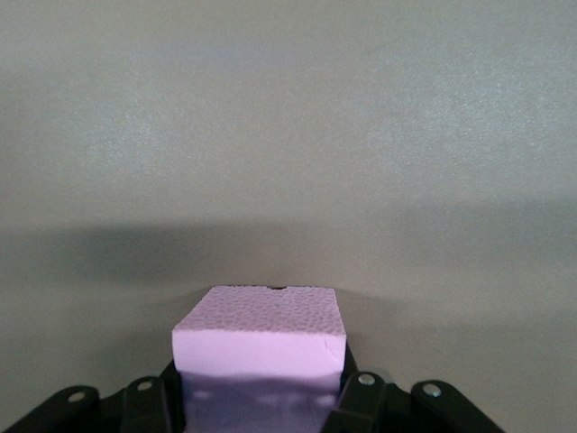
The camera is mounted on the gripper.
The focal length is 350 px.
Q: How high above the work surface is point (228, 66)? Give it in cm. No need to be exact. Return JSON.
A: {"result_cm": 0}
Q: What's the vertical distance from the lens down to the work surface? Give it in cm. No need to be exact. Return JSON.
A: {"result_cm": 17}
